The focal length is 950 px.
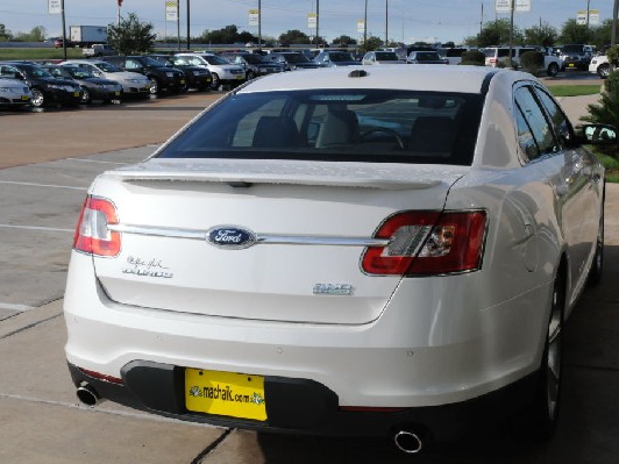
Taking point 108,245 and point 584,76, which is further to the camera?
point 584,76

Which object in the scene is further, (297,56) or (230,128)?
(297,56)

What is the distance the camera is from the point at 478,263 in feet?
11.2

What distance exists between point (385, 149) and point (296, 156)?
1.34 ft

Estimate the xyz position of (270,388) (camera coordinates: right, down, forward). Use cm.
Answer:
(-14, 56, 339)

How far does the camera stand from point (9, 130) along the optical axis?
21.9 meters

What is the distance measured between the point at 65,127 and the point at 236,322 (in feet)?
67.0

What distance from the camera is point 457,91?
4.52 metres

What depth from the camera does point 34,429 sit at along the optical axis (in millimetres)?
4517

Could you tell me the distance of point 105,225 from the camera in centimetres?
379

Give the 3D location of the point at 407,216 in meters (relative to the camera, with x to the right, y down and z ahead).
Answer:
(0.35, -0.05, 3.35)

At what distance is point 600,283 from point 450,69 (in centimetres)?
305

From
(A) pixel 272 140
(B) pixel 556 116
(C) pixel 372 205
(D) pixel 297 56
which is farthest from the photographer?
(D) pixel 297 56

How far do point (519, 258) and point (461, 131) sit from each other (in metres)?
0.72

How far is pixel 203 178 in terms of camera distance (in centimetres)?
355

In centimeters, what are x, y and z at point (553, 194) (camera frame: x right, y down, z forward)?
(117, -18, 454)

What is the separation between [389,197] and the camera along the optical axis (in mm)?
3384

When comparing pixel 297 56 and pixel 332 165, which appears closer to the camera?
pixel 332 165

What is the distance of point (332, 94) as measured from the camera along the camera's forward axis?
4692 mm

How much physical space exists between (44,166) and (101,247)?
38.1ft

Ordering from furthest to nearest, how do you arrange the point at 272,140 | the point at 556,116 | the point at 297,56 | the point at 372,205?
1. the point at 297,56
2. the point at 556,116
3. the point at 272,140
4. the point at 372,205

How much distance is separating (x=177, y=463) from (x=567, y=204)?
2362 millimetres

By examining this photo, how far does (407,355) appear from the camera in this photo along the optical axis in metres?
3.30
